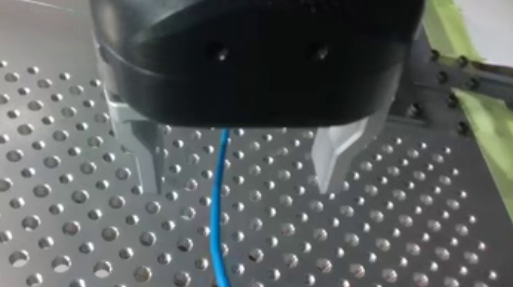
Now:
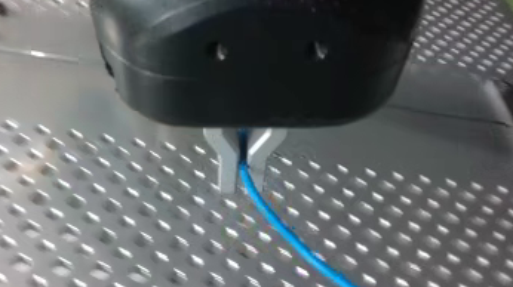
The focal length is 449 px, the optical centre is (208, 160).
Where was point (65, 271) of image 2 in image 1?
out of view
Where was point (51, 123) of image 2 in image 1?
out of view
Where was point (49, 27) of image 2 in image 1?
out of view
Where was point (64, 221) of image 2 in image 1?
out of view
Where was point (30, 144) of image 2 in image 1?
out of view
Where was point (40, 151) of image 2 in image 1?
out of view
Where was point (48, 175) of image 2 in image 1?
out of view
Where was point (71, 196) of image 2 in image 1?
out of view
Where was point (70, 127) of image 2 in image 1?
out of view
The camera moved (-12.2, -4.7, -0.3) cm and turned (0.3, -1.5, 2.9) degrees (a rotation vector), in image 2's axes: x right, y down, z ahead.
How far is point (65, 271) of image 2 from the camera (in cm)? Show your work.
Match in image 1: out of view, so can't triangulate
Depth ≈ 23.5 cm
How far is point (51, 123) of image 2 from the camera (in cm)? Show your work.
Match in image 1: out of view, so can't triangulate
Depth ≈ 29.3 cm
